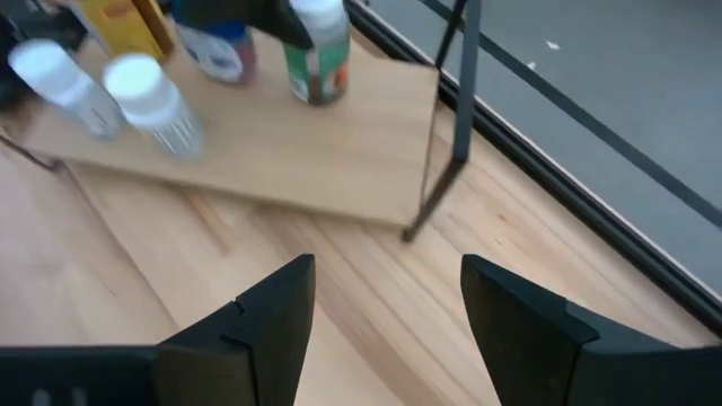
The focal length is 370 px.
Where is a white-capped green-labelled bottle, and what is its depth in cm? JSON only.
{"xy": [319, 63], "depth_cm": 34.0}
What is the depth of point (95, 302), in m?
0.35
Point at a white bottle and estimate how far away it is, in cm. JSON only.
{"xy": [43, 65], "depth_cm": 29.9}
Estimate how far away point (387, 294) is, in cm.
36.7
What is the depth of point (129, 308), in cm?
35.1
